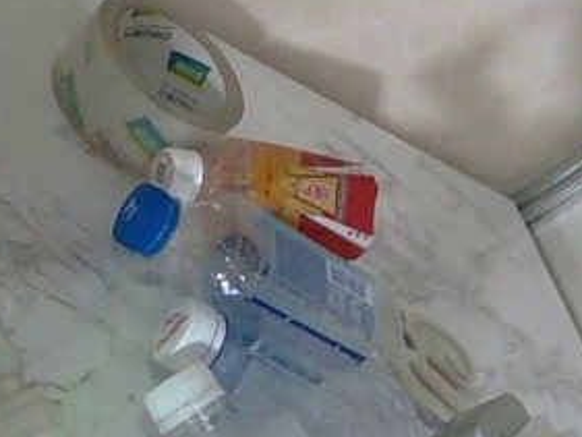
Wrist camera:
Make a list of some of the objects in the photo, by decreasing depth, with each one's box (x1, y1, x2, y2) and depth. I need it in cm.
- clear plastic bottle: [147, 137, 379, 261]; 45.2 cm
- clear plastic bottle: [114, 184, 402, 385]; 39.2 cm

